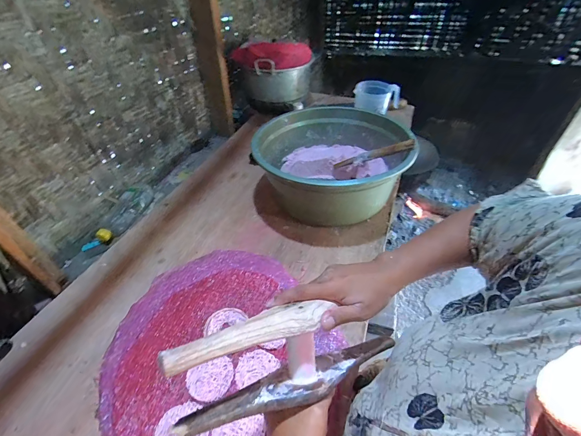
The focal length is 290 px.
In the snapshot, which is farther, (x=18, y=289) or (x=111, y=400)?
(x=18, y=289)

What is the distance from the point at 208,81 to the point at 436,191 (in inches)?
69.15

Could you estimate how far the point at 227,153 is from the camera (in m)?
1.005

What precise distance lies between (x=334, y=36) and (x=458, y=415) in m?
2.264

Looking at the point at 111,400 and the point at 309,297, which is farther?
the point at 111,400

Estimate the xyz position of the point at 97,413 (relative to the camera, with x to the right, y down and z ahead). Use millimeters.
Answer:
(-308, 312, 459)

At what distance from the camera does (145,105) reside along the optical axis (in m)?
0.948

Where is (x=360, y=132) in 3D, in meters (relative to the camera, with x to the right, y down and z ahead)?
(0.221, -0.269, 0.901)

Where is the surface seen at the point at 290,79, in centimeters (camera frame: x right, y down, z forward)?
(-0.1, -53.4, 110.7)

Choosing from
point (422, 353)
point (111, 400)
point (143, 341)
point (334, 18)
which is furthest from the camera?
point (334, 18)

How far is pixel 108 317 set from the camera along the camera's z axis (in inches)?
23.80

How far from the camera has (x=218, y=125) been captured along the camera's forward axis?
4.117 ft

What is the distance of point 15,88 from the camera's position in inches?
24.25

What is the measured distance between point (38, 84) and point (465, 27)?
6.957 ft

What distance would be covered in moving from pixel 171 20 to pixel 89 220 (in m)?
0.687

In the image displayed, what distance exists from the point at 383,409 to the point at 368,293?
0.120 meters

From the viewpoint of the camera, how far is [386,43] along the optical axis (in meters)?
1.900

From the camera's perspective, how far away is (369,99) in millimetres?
1034

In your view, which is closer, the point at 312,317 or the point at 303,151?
the point at 312,317

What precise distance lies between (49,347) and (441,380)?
0.667 metres

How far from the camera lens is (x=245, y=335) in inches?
10.94

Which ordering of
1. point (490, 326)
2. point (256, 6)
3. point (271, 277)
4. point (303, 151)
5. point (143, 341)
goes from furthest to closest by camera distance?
point (256, 6) > point (303, 151) > point (271, 277) > point (143, 341) > point (490, 326)

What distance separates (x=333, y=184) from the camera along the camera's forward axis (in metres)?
0.608
